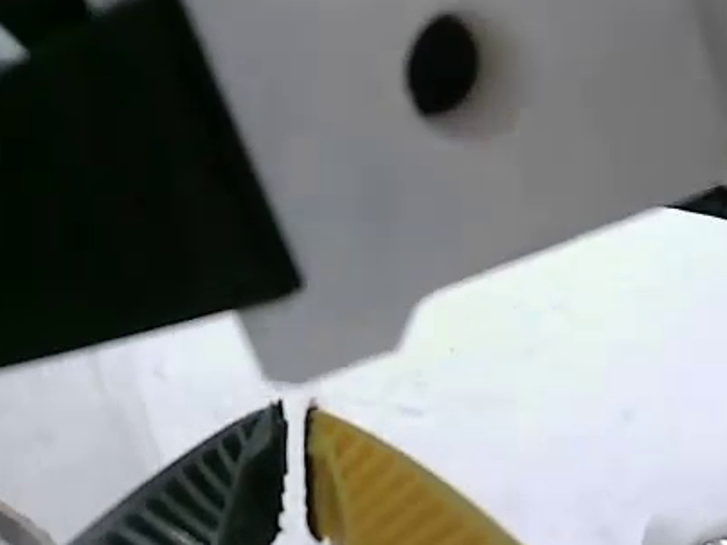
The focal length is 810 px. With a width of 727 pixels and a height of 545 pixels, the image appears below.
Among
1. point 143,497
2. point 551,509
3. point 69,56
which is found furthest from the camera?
point 551,509

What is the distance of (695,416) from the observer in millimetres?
411

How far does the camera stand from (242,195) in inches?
2.79

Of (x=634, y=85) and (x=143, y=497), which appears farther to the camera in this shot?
(x=143, y=497)

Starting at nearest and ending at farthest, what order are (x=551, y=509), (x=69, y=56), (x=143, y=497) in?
(x=69, y=56) < (x=143, y=497) < (x=551, y=509)

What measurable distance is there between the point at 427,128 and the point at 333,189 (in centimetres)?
1.0

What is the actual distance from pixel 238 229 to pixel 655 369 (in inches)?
16.25

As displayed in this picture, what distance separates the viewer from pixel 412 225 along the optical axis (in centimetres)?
7.7

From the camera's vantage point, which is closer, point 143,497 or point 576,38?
point 576,38

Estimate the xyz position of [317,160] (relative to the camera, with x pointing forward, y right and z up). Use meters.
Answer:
(0.072, -0.004, 0.010)

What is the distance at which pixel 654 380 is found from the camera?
0.44 m

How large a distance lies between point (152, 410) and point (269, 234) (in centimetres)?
36.4

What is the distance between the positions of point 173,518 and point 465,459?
11.86 inches

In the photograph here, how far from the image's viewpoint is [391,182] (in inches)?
2.94

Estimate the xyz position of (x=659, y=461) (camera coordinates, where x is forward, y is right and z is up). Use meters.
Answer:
(0.383, 0.137, -0.088)

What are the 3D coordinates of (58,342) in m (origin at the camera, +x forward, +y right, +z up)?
(0.074, -0.028, -0.006)

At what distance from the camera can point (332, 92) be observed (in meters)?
0.07

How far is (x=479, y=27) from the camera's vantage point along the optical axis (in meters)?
0.07

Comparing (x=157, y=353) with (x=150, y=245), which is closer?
(x=150, y=245)

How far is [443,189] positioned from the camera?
0.250ft

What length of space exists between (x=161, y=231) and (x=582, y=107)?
0.130ft

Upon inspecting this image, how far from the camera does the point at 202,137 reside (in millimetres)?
68
